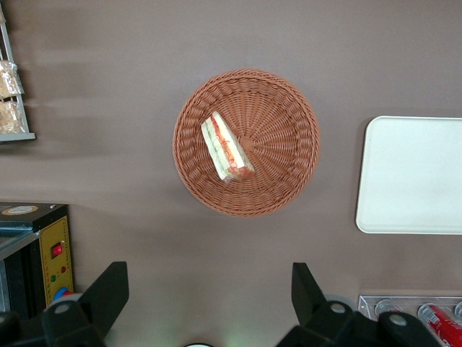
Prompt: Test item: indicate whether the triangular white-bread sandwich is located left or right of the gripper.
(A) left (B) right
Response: (B) right

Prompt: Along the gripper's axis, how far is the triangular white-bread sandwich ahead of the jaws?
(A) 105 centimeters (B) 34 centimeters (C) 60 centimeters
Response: (B) 34 centimeters

